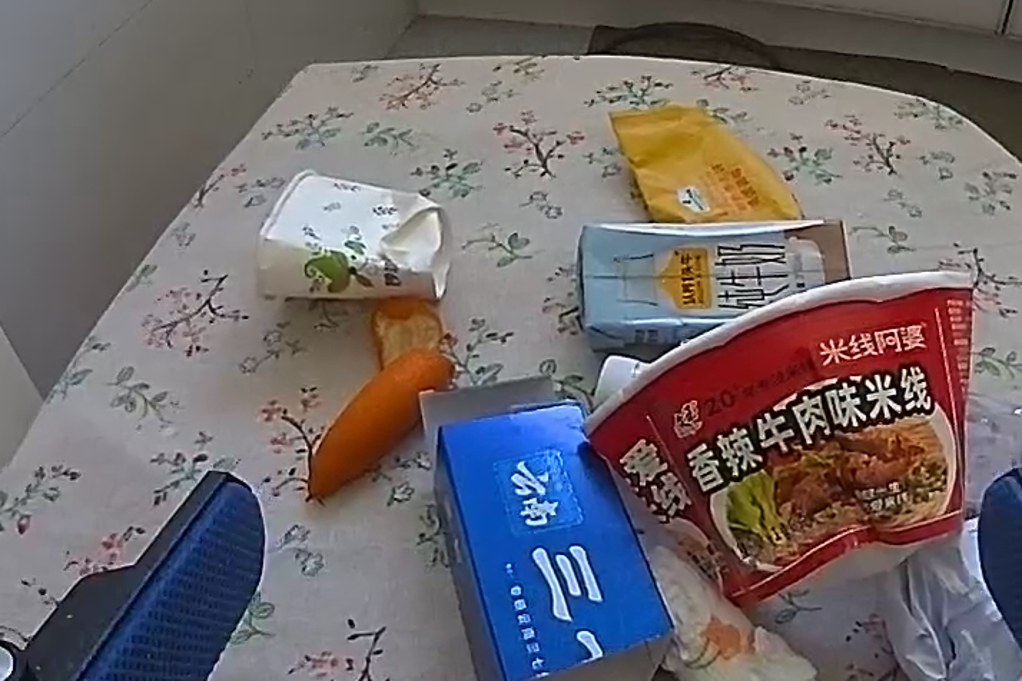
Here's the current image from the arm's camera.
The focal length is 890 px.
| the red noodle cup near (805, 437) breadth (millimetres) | 118 |
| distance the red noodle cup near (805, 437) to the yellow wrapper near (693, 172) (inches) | 8.6 |
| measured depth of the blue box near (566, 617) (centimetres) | 25.9 |
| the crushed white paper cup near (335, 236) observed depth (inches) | 15.6 |
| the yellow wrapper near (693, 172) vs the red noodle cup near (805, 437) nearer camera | red noodle cup |
